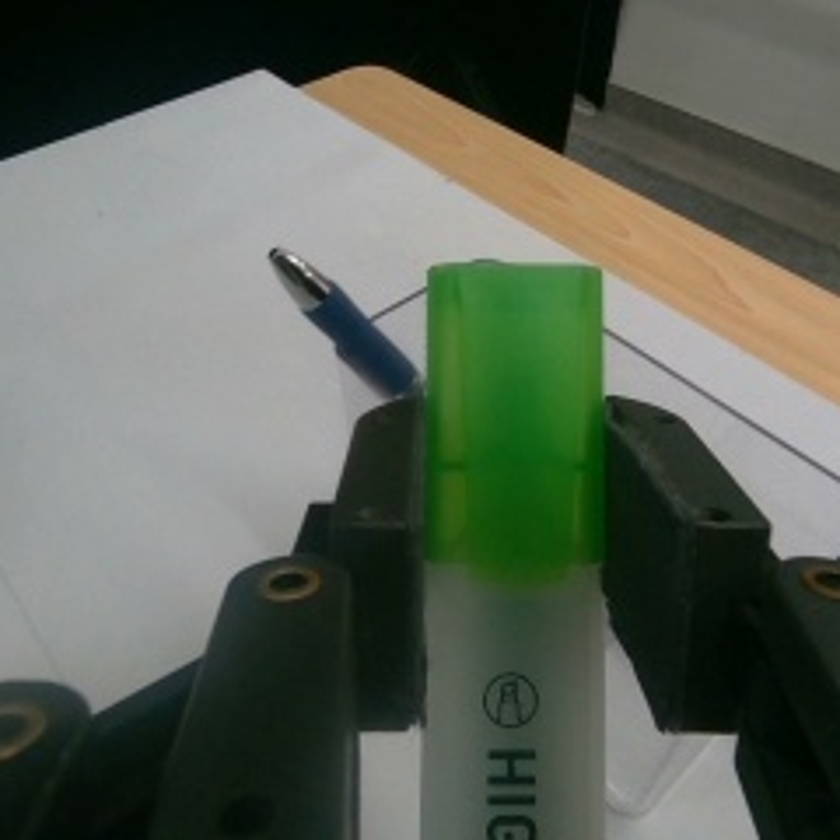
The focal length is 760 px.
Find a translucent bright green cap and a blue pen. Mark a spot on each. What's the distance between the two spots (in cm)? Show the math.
Translucent bright green cap: pixel (512, 313), depth ≈ 9.0 cm
Blue pen: pixel (369, 351), depth ≈ 20.0 cm
Gap across the image ≈ 2.9 cm
Depth gap = 20.0 - 9.0 = 11.0 cm
Distance = sqrt(gap across the image^2 + depth gap^2) = sqrt(2.9^2 + 11.0^2) = 11.4 cm
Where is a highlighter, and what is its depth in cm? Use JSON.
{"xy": [512, 491], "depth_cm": 9.0}
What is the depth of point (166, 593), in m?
0.266
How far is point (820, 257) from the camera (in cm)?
143.3
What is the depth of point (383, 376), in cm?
20.4
